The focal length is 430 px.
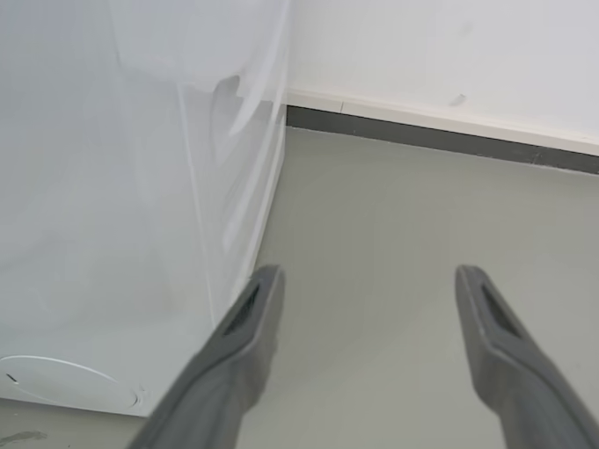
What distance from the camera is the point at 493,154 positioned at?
2.697ft

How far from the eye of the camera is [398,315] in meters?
0.56

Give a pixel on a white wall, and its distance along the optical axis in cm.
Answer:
[461,19], 68.8 cm

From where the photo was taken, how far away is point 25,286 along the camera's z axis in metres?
0.29

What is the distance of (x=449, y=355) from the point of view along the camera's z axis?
1.691 ft

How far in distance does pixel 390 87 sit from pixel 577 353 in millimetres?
538

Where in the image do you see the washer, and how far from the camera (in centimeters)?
(21,204), 23.2 centimeters

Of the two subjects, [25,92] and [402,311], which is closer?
[25,92]

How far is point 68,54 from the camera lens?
6.78 inches

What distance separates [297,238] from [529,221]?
402mm

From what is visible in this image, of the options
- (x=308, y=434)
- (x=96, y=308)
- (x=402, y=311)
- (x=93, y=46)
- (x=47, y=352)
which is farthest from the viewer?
(x=402, y=311)

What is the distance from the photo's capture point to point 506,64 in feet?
2.35

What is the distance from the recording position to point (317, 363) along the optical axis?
50.8 cm

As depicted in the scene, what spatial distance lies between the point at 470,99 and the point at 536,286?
0.36 metres

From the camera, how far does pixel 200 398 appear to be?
7.4 cm

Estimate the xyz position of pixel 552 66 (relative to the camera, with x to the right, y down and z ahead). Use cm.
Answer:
(43.1, -27.3, 70.0)

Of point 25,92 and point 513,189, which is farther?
point 513,189

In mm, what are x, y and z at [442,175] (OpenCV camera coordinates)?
(266, -93, 783)

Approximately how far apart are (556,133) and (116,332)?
2.627ft
